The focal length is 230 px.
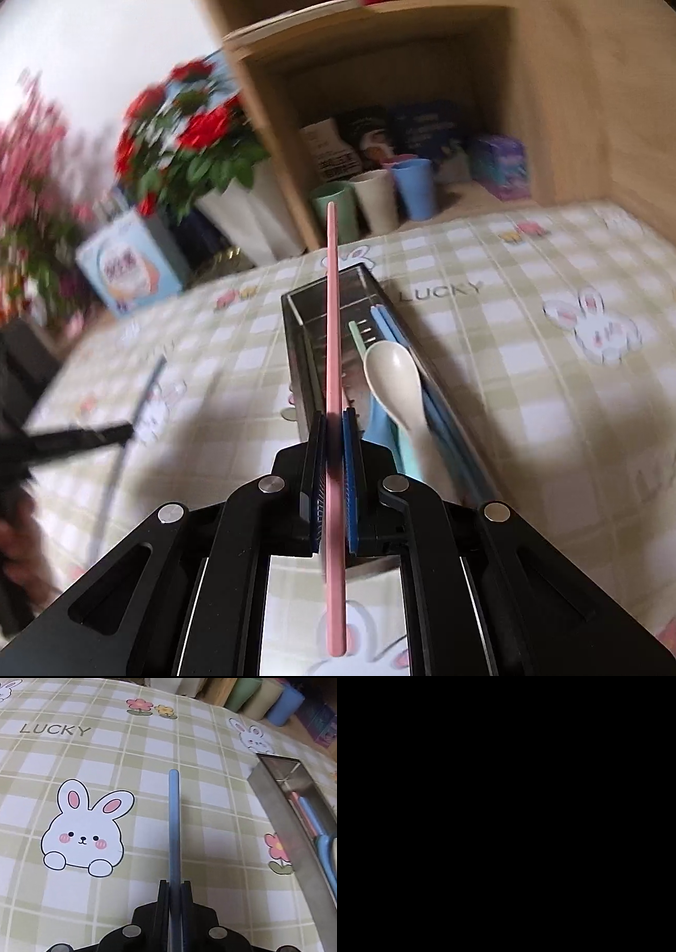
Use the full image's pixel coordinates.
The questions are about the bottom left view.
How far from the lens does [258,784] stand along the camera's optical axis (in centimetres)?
27.3

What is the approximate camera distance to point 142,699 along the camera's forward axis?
344 millimetres

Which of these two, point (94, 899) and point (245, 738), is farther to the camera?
point (245, 738)

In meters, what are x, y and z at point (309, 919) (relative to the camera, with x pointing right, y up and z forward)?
(0.151, -0.109, 0.196)

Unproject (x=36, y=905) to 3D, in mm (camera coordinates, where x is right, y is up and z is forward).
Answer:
(-98, -65, 141)

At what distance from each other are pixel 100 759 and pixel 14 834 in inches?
4.73

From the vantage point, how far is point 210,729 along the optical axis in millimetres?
342

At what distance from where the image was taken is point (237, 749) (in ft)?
1.09

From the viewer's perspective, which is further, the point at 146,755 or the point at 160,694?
the point at 160,694

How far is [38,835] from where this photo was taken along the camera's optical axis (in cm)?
17.3

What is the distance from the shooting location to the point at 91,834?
0.617 feet

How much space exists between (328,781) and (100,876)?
0.45m

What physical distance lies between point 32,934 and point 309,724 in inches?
30.84

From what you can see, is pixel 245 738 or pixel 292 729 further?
pixel 292 729

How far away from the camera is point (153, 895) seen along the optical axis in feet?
0.57

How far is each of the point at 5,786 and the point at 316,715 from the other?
75.3 cm

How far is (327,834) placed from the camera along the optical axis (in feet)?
0.85
